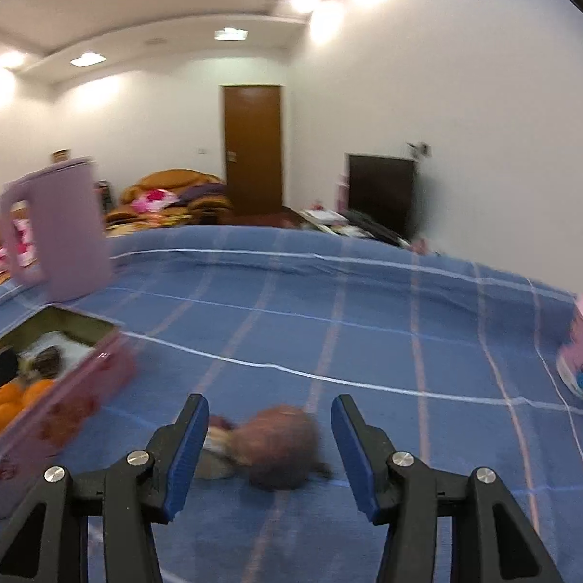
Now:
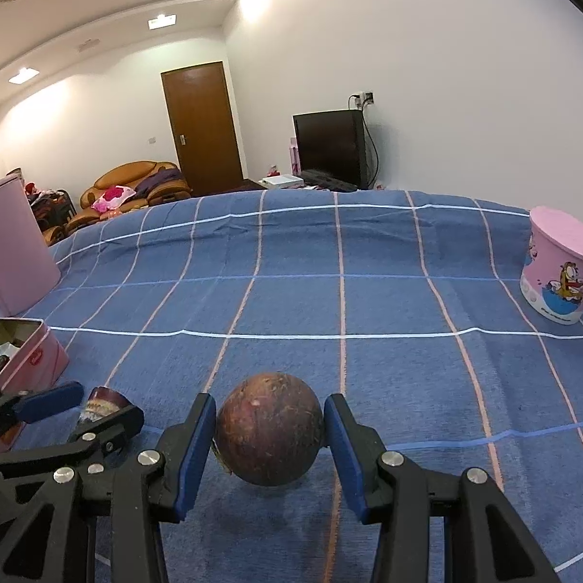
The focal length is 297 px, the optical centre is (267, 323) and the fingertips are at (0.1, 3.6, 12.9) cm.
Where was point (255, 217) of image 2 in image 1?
[336, 262]
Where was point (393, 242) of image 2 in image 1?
[459, 310]
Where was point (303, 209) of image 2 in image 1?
[384, 264]
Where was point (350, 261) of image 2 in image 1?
[422, 322]
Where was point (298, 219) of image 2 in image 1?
[377, 273]
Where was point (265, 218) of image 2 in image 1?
[347, 266]
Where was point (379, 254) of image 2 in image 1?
[448, 319]
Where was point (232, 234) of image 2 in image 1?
[311, 274]
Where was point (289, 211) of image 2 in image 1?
[371, 263]
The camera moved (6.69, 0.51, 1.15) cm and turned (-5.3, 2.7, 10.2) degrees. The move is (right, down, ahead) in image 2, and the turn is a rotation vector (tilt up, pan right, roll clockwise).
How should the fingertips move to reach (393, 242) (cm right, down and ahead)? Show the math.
Match in image 1: (459, 310)
Lens distortion: too large to triangulate
Estimated depth ≈ 28.7 cm
Right of the camera ≈ 13.4 cm
Down from the camera ≈ -8.6 cm
From the fingertips = (right, down, depth) - fingertips = (13.4, -8.6, 28.7) - (0.1, 3.6, 12.9) = (13.3, -12.2, 15.8) cm
If I closed now, would that point be between the fingertips? no
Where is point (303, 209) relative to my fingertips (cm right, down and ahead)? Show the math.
Match in image 1: (384, 264)
Lens distortion: too large to triangulate
Estimated depth ≈ 31.7 cm
Right of the camera ≈ 4.1 cm
Down from the camera ≈ -13.0 cm
From the fingertips = (right, down, depth) - fingertips = (4.1, -13.0, 31.7) - (0.1, 3.6, 12.9) = (4.0, -16.6, 18.8) cm
If I closed now, would that point be between the fingertips? no
